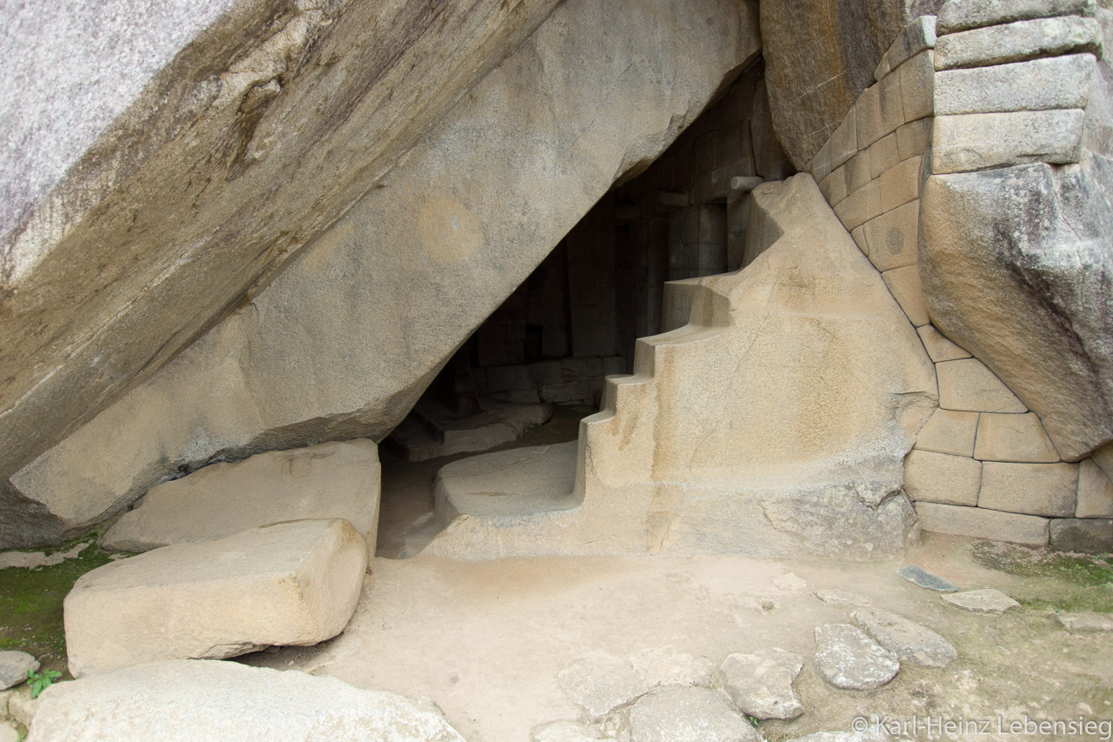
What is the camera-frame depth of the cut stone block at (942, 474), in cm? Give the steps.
Opposite edges: (904, 474), (980, 481)
Actual size parallel to the image plane ≈ 35.9 cm
Size in pixels = √((980 − 904)² + (481 − 474)²) = 76 px
Focal length ≈ 720 px
Distance from the camera = focal length × actual size ÷ size in pixels = 720 × 35.9 ÷ 76 = 340.1 cm
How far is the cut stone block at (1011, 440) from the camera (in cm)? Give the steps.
Opposite edges: (973, 455), (1059, 455)
Actual size parallel to the image plane ≈ 38.4 cm
Size in pixels = 1059 − 973 = 86 px
Distance from the camera = focal length × actual size ÷ size in pixels = 720 × 38.4 ÷ 86 = 321.5 cm
